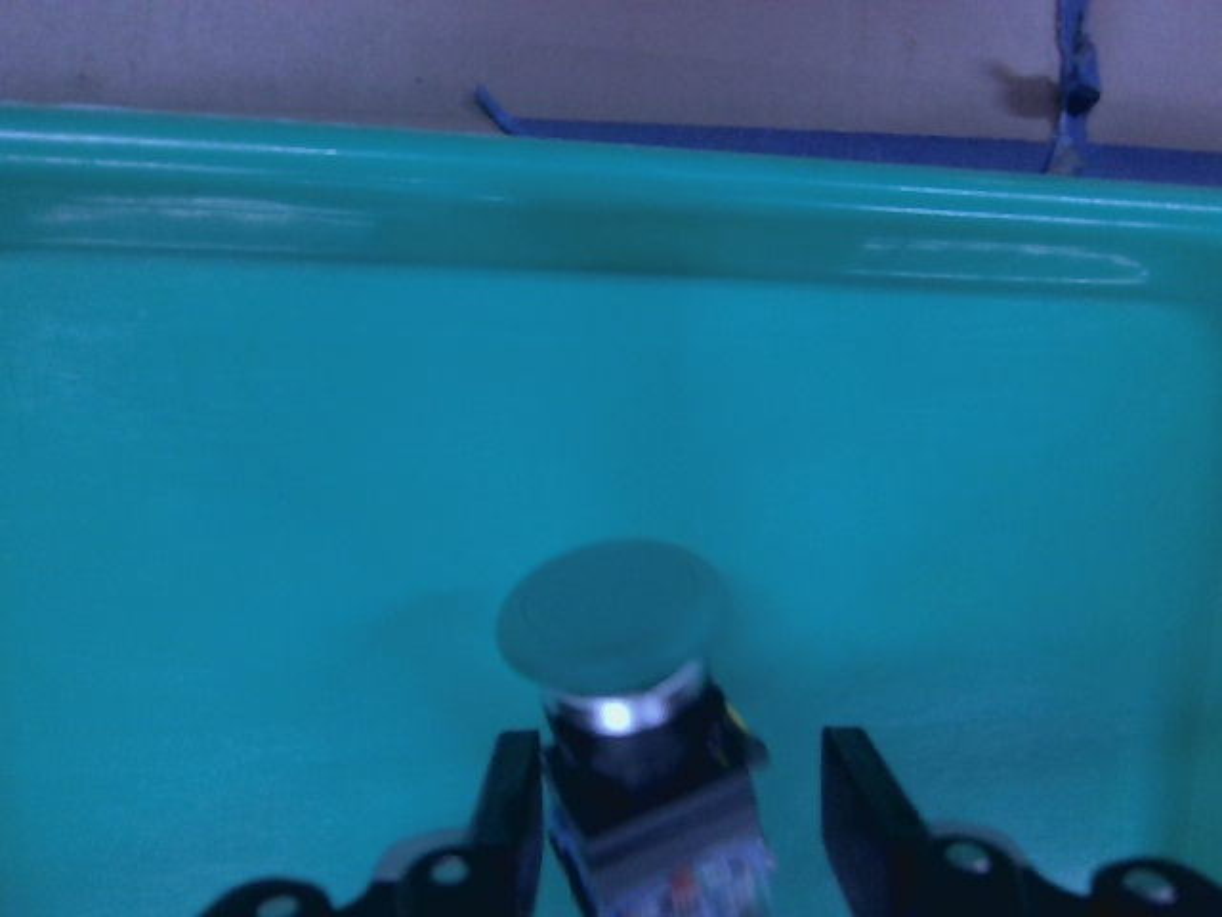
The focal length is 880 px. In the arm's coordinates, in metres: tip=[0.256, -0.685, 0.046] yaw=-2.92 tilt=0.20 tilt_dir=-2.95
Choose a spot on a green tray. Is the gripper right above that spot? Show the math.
Green tray: at (333, 373)
Going straight down, the gripper lands at: (681, 784)
Gap right in the picture ≈ -0.062 m
Gap up in the picture ≈ 0.075 m
Picture right, in the arm's axes = (cos(yaw), sin(yaw)) = (cos(-2.92), sin(-2.92)) = (-0.976, -0.220)
Picture up, in the arm's axes = (-sin(yaw), cos(yaw)) = (0.220, -0.976)
Move = gap right × picture right + gap up × picture up = -0.062 × (-0.976, -0.220) + 0.075 × (0.220, -0.976) = (0.077, -0.060) m
New position = tip + move = (0.256, -0.685) + (0.077, -0.060) = (0.333, -0.745) m
Length of the move = √(0.077² + (-0.060)²) = 0.098 m
Lined up (within 0.02 m)? 0.098 ≥ 0.02, so no
